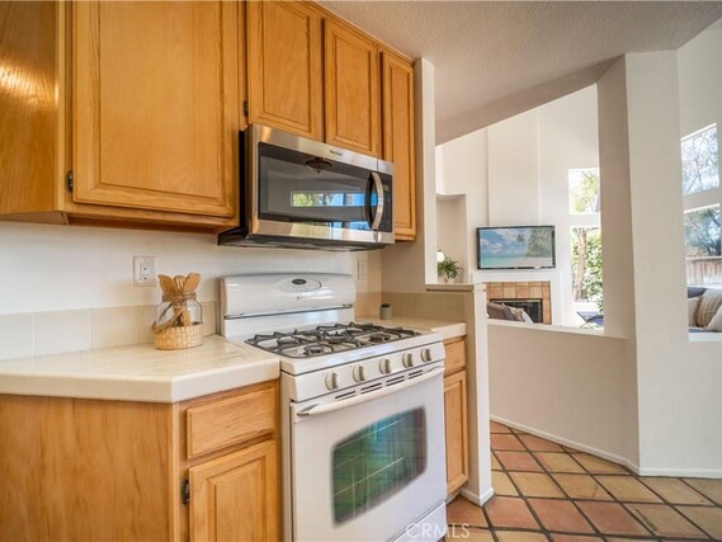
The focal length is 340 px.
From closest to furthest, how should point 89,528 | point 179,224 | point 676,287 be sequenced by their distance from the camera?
1. point 89,528
2. point 179,224
3. point 676,287

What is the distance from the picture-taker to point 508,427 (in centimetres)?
263

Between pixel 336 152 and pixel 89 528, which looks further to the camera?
pixel 336 152

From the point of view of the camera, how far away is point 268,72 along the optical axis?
1352 millimetres

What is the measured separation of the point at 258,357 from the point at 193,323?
35 cm

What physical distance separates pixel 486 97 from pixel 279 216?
6.47ft

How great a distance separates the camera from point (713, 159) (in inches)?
160

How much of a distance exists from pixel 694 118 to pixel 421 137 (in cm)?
436

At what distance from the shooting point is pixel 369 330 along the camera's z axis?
5.23 ft

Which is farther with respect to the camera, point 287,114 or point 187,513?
point 287,114

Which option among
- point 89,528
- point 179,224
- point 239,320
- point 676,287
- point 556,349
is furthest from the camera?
point 556,349

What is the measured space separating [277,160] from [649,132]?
7.15ft

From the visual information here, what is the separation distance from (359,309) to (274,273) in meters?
0.65

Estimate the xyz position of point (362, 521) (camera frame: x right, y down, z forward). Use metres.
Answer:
(0.00, 0.87, 1.19)

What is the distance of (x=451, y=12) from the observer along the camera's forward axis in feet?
5.32

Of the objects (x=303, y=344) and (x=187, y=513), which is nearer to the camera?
(x=187, y=513)

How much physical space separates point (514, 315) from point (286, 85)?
10.4ft

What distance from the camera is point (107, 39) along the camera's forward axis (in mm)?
972

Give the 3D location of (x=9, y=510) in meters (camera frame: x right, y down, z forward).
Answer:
(-0.95, 0.65, 0.88)

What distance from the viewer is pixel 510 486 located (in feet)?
6.23

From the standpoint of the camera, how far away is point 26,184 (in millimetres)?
916

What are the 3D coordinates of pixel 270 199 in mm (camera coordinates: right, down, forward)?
(-343, -269, 1273)

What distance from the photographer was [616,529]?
1.58 m
